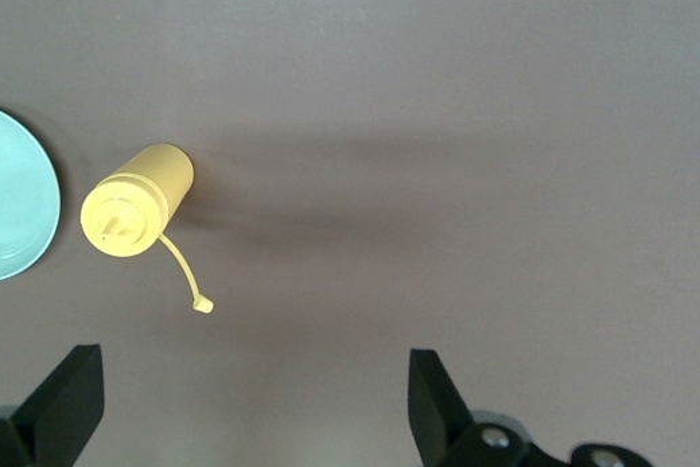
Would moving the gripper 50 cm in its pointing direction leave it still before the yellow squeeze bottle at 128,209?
No.
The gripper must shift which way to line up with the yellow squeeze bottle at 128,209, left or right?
The answer is left.
